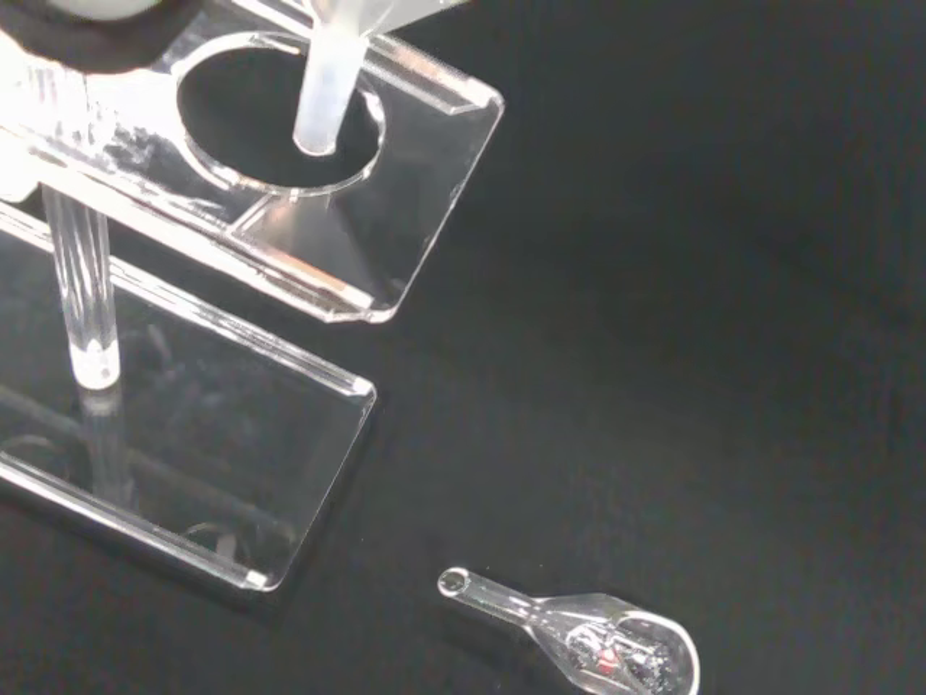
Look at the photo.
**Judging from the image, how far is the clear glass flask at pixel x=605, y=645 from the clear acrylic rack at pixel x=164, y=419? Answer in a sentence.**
Going straight from the clear glass flask at pixel x=605, y=645 to the clear acrylic rack at pixel x=164, y=419 covers 19.2 centimeters.

